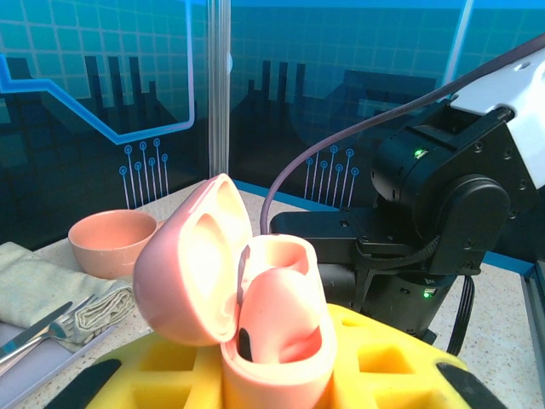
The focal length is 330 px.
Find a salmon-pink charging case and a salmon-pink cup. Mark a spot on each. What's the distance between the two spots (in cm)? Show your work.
Salmon-pink charging case: pixel (209, 240), depth ≈ 7.0 cm
Salmon-pink cup: pixel (108, 240), depth ≈ 51.2 cm
Gap in the image plane ≈ 24.6 cm
Depth gap = 51.2 - 7.0 = 44.2 cm
Total distance = √(gap in the image plane² + depth gap²) = √(24.6² + 44.2²) = 50.6 cm
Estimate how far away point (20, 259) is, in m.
0.460
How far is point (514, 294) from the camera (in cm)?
51.3
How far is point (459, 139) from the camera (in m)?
0.172
